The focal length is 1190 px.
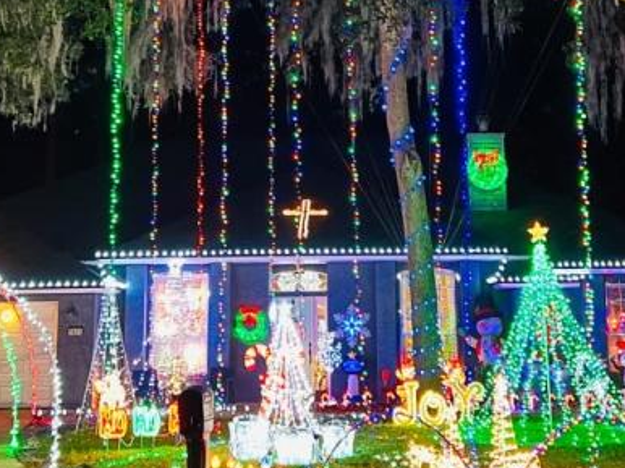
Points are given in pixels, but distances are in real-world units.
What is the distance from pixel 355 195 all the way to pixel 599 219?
17.7ft

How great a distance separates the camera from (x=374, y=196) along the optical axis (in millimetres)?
23363

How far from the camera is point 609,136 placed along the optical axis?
39064 millimetres

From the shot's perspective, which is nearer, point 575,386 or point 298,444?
point 298,444

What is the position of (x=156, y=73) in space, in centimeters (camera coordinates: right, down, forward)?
(-253, -260, 1918)

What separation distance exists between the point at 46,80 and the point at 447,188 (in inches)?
371

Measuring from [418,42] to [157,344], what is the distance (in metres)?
7.84

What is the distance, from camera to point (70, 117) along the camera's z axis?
127ft

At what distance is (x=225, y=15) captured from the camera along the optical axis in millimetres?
18094

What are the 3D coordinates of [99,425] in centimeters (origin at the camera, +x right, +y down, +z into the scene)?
(-286, 255, 1639)

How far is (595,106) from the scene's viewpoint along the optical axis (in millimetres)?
19107

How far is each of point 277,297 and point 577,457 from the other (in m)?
8.87

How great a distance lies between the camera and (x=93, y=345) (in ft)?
74.1

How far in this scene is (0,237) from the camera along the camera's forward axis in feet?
77.6

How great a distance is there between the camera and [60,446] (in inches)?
610

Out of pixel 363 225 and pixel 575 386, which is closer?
pixel 575 386

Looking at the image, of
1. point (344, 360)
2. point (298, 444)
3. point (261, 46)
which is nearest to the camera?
point (298, 444)

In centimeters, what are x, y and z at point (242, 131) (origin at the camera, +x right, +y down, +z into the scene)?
(-195, -285, 3300)

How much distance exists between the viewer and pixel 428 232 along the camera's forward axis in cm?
1722

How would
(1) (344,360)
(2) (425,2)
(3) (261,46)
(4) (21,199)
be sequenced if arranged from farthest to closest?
(3) (261,46), (4) (21,199), (1) (344,360), (2) (425,2)

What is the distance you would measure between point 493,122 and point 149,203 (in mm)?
10949

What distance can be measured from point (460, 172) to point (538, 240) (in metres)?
6.83

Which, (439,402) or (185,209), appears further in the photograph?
(185,209)
